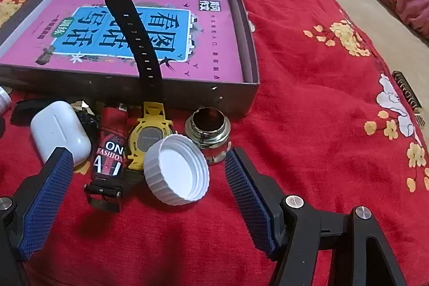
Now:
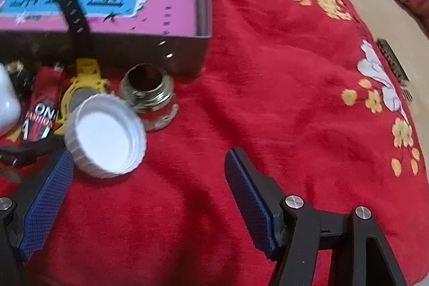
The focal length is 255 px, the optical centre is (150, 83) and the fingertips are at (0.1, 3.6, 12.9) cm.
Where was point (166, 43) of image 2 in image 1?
[218, 88]
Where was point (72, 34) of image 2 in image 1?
[143, 79]
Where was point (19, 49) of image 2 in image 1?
[80, 88]
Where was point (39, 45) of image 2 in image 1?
[104, 87]
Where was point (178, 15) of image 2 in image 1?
[225, 60]
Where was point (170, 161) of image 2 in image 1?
[228, 189]
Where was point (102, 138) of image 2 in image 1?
[174, 171]
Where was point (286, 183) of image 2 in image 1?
[320, 203]
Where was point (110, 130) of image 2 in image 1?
[180, 165]
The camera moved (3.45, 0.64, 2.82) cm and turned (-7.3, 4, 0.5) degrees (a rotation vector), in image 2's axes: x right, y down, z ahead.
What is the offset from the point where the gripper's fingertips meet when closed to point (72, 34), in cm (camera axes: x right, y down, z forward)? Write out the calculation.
Same point in image 1: (143, 79)
Lens distortion: small
With the camera's turn undone = (143, 79) rotated by (7.3, -4, -0.5) degrees = (125, 46)
Shift in x = 125 - 72 = 53 px
Pixels from centre = 125 - 150 = -25 px
Depth = (focal length * move right - pixels from centre * move ahead) / shift = (255 * 3.45 - (-25) * 2.82) / 53 = (879.75 - (-70.5)) / 53 = 950.25 / 53 = 17.9 cm
Right of the camera ~ -5.7 cm
Down from the camera ~ -3.7 cm
Offset = (right, down, depth) - fingertips = (-5.7, -3.7, 17.9) - (0.1, 3.6, 12.9) = (-5.8, -7.3, 5.0) cm
Between the fingers? no
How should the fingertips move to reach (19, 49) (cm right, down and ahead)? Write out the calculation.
Same point in image 1: (80, 88)
Lens distortion: too large to triangulate
Depth ~ 19.8 cm
Right of the camera ~ -11.3 cm
Down from the camera ~ -3.0 cm
Offset = (right, down, depth) - fingertips = (-11.3, -3.0, 19.8) - (0.1, 3.6, 12.9) = (-11.4, -6.6, 6.9) cm
Between the fingers? no
